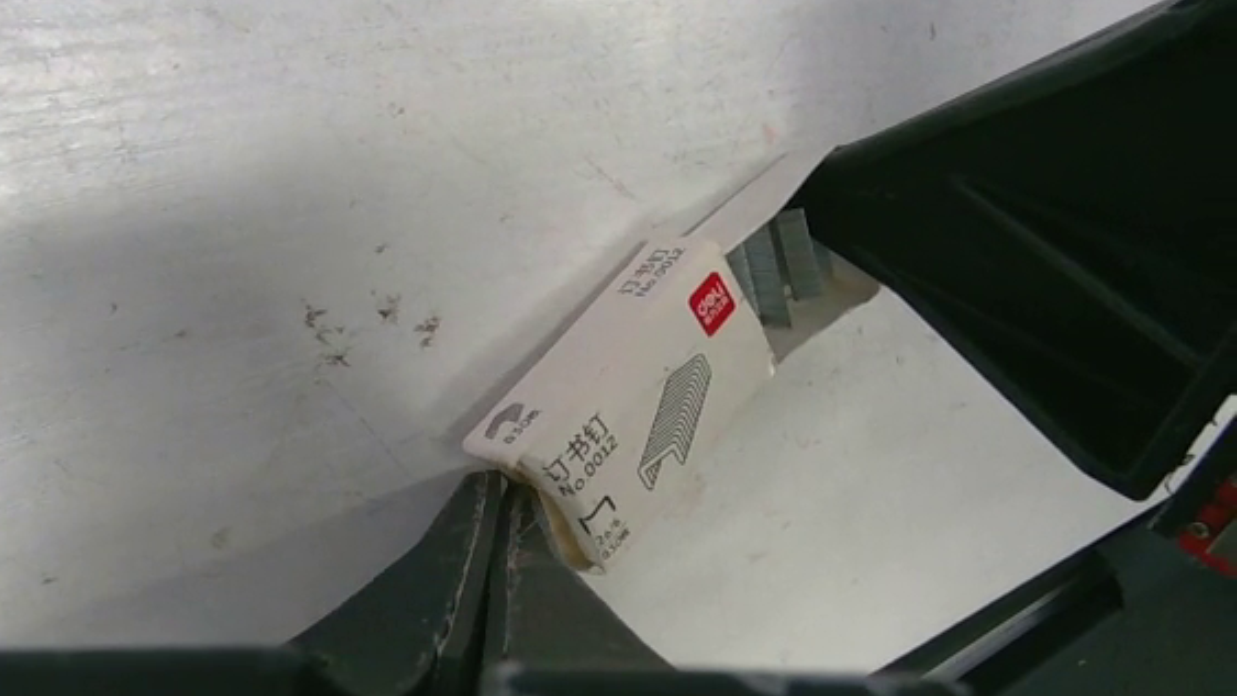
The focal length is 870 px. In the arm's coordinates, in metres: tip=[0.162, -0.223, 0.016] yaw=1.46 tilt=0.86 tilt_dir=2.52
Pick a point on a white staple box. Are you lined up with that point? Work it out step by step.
White staple box: at (600, 416)
Where the gripper would land if lowered straight down: (489, 494)
Error right in the picture ≈ 0.008 m
Error up in the picture ≈ 0.017 m
Picture right, in the arm's axes = (cos(yaw), sin(yaw)) = (cos(1.46), sin(1.46)) = (0.111, 0.994)
Picture up, in the arm's axes = (-sin(yaw), cos(yaw)) = (-0.994, 0.111)
Move = error right * picture right + error up * picture up = 0.008 * (0.111, 0.994) + 0.017 * (-0.994, 0.111) = (-0.016, 0.010) m
New position = tip + move = (0.162, -0.223) + (-0.016, 0.010) = (0.146, -0.213) m
Distance to move = sqrt((-0.016)^2 + 0.010^2) = 0.019 m
Lined up (within 0.02 m)? 0.019 < 0.02, so yes
